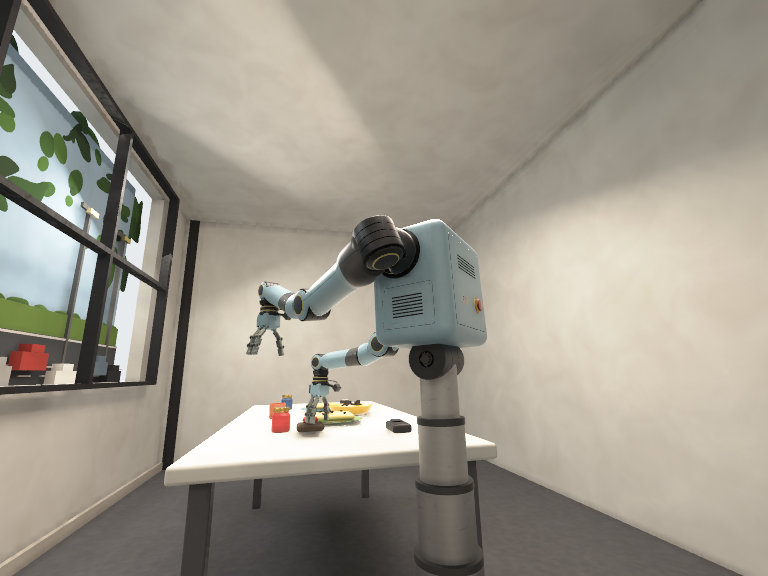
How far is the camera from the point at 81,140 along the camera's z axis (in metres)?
2.817

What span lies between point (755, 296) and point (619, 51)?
1.682 m

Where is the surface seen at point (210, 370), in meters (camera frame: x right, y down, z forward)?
(-2.073, 0.985, 4.219)

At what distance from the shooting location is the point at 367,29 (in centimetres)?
208.5

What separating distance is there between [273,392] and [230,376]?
0.545 metres

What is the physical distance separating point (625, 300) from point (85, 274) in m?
4.143

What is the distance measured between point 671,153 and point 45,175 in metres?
4.062

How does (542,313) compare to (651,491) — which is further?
(542,313)

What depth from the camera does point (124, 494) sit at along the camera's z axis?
9.891 ft

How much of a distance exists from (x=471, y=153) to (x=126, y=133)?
9.380 feet

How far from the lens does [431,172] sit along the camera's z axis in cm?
358.7

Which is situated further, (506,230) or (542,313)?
(506,230)

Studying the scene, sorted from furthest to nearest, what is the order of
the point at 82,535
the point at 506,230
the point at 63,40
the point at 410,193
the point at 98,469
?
the point at 410,193, the point at 506,230, the point at 98,469, the point at 82,535, the point at 63,40

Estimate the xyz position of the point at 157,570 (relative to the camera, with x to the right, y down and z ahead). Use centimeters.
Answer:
(-118.2, 147.4, 184.3)

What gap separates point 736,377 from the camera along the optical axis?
1.745 metres

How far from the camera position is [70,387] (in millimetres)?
2124

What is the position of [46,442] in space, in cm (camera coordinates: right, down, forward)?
(-204.7, 93.7, 214.2)

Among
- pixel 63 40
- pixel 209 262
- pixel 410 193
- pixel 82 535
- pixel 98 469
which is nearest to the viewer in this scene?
pixel 63 40

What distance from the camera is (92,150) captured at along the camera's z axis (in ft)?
9.764

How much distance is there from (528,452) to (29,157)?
4.450 m

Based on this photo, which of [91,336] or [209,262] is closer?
[91,336]

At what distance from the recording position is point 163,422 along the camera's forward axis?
398.4 centimetres

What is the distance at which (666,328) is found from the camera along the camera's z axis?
208.4 cm
